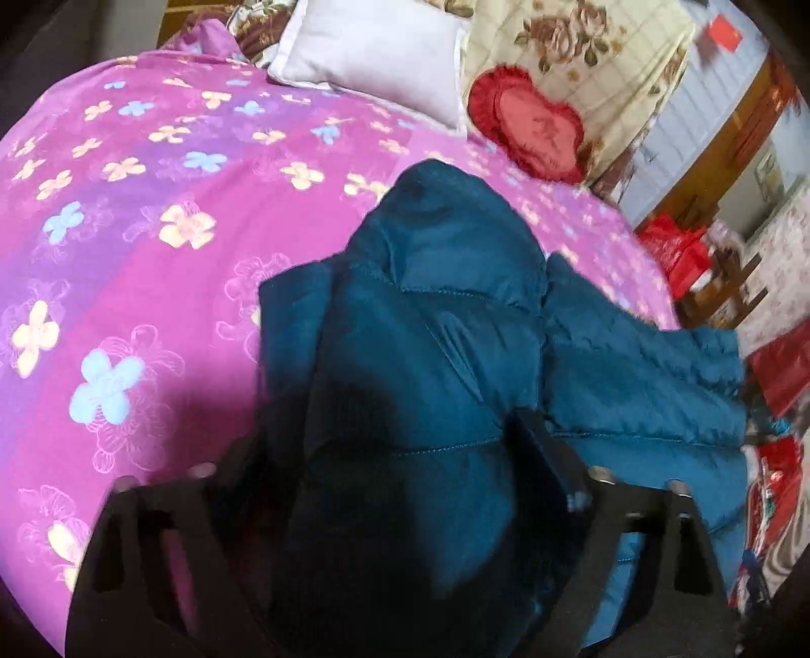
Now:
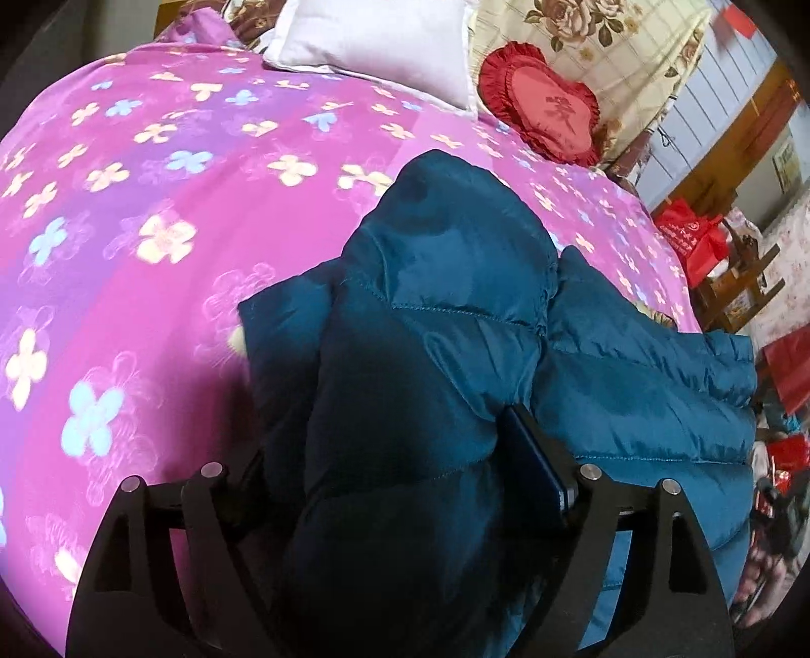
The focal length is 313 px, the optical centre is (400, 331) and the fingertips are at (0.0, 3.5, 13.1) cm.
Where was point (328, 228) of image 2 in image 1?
[336, 228]
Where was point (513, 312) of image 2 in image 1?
[514, 297]
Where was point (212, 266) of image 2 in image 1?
[232, 253]
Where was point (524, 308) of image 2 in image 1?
[523, 295]
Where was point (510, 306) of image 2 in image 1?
[510, 292]
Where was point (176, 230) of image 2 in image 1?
[197, 219]
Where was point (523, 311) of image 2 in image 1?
[523, 298]
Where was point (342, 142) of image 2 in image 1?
[345, 154]
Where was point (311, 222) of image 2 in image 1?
[321, 222]
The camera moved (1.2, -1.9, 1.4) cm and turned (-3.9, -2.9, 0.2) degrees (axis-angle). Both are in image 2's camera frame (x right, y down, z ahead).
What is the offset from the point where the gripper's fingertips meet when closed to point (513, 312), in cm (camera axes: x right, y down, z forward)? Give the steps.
Match in image 1: (514, 297)
Lens distortion: small
Corrected for the turn = (514, 297) rotated by (3.9, 2.9, -0.2) degrees = (533, 274)
Parallax in y = 274 - 312 = -38 px
Pixels from centre = 274 - 331 = -57 px
Depth = (focal length * move down - pixels from centre * move ahead) / parallax = (313 * (-1.9) - (-57) * 1.4) / (-38) = (-594.7 - (-79.8)) / (-38) = -514.9 / (-38) = 13.5 cm
Right of the camera ~ 5.1 cm
Down from the camera ~ -0.9 cm
From the fingertips = (right, down, depth) - fingertips = (5.1, -0.9, 13.5) - (0.0, 3.5, 13.1) = (5.1, -4.4, 0.4) cm
Between the fingers? no
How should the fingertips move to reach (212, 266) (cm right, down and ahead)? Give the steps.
Match in image 1: (232, 253)
Lens distortion: too large to triangulate
Depth ~ 13.6 cm
Right of the camera ~ -9.6 cm
Down from the camera ~ -3.3 cm
From the fingertips = (right, down, depth) - fingertips = (-9.6, -3.3, 13.6) - (0.0, 3.5, 13.1) = (-9.6, -6.8, 0.5) cm
Between the fingers? no
